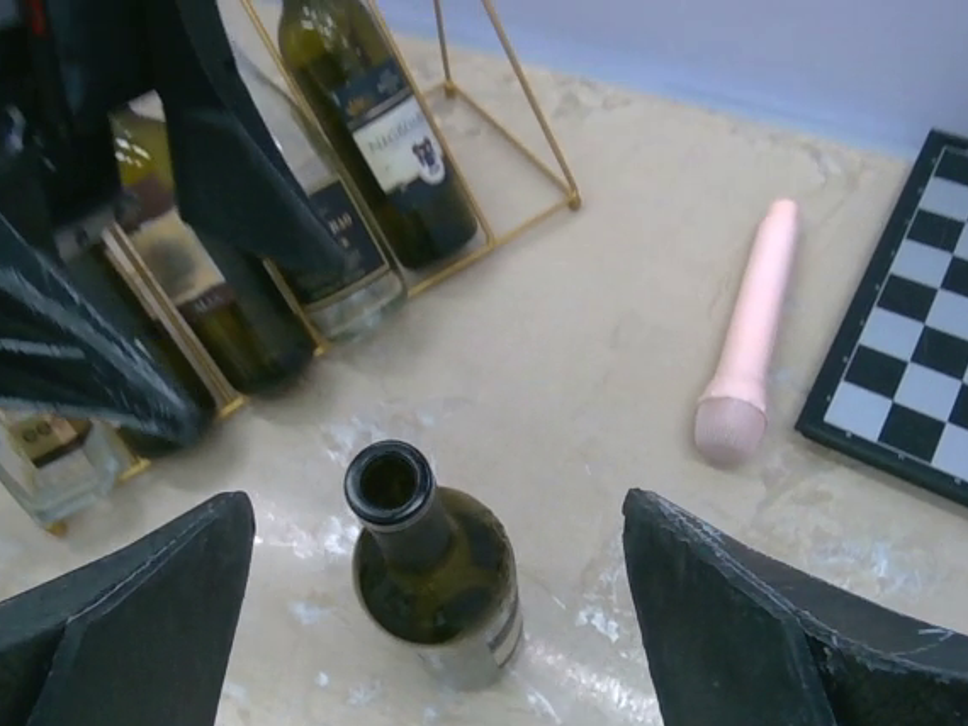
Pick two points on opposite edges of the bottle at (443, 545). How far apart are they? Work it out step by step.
Real size ≈ 7.0 cm
Edges: (377, 625), (479, 502)
Size in the image = √((479 − 377)² + (625 − 502)²) = 160 px
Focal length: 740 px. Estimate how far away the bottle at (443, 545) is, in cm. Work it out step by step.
Depth = focal length × real size / size in the image = 740 × 7.0 / 160 = 32.4 cm
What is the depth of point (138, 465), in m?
0.57
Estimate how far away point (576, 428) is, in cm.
55.5
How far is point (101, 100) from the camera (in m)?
0.24
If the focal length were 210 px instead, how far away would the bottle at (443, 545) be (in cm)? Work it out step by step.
Depth = focal length × real size / size in the image = 210 × 7.0 / 160 = 9.2 cm
